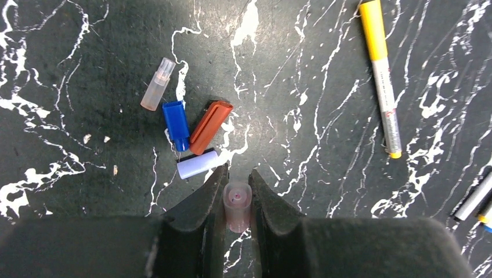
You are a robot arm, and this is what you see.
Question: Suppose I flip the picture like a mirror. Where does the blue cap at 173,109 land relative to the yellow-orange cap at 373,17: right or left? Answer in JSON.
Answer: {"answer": "right"}

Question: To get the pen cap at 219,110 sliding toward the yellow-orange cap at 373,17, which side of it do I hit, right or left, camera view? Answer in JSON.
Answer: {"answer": "left"}

